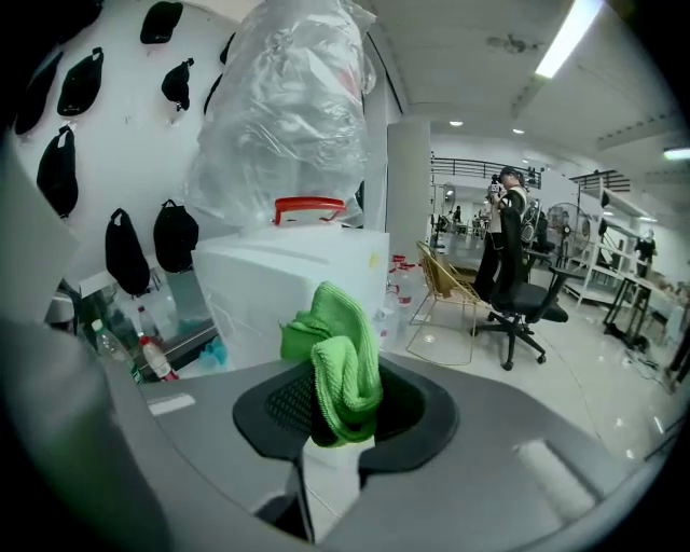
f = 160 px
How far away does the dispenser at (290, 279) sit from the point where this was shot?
0.121 meters

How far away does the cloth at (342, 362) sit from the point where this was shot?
0.085 meters

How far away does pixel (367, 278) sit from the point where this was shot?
0.228 meters

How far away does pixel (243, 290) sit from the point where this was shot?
0.154 meters

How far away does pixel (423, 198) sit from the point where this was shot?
1.422 meters

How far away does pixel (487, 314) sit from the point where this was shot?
1.339 meters

